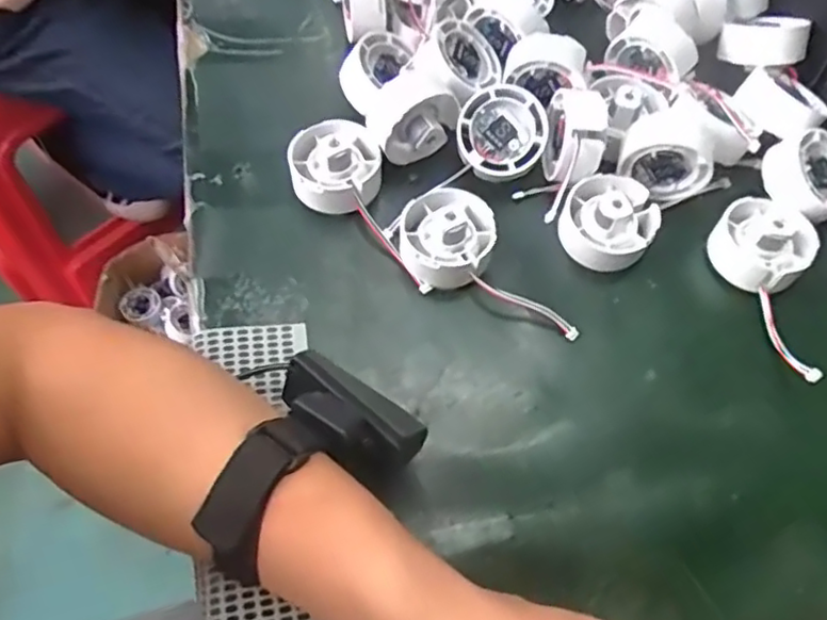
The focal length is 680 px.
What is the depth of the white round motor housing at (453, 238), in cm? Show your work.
Opposite edges: (446, 187), (446, 290)
Real size ≈ 6.0 cm
Apparent size = 290 − 187 = 103 px
Depth = focal length × real size ÷ apparent size = 680 × 6.0 ÷ 103 = 39.6 cm
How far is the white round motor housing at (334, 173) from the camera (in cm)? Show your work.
Opposite edges: (337, 118), (337, 215)
Real size ≈ 5.9 cm
Apparent size = 215 − 118 = 97 px
Depth = focal length × real size ÷ apparent size = 680 × 5.9 ÷ 97 = 41.4 cm
